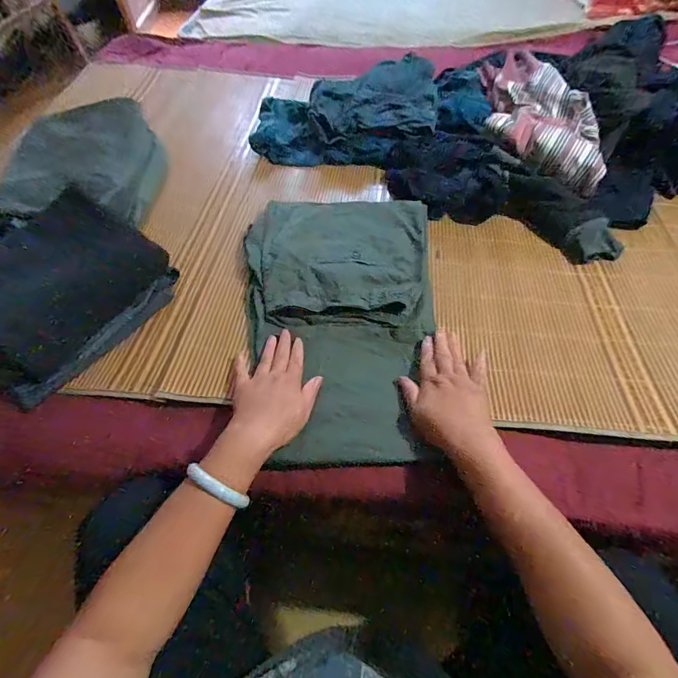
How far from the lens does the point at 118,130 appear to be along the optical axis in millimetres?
734

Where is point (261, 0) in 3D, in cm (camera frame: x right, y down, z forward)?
(-29.1, -127.2, 143.5)

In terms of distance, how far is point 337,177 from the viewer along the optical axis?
0.813 metres

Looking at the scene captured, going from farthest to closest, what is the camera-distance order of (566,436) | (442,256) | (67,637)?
(442,256), (566,436), (67,637)

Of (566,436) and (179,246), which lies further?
(179,246)

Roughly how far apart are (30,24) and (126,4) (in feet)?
1.749

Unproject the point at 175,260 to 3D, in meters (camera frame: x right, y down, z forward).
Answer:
(-0.275, -0.132, 0.641)

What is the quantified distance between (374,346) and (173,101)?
0.802 meters

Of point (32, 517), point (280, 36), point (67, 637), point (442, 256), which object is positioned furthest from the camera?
point (280, 36)

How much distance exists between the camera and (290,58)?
1.213 meters

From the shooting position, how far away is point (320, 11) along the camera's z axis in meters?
1.390

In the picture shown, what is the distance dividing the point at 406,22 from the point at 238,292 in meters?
1.289

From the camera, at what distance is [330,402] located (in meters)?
0.500

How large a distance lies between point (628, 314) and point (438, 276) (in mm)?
287

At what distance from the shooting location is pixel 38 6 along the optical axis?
5.715ft

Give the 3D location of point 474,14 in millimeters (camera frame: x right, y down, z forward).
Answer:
(473, -1142, 1341)

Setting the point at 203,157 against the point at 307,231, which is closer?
the point at 307,231

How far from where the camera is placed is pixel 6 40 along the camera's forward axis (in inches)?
66.13

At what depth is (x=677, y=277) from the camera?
63.0cm

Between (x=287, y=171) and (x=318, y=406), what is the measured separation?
55.6 centimetres

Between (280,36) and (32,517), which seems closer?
(32,517)

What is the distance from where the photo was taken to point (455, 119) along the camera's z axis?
78.6 centimetres

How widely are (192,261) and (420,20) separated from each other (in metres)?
1.308
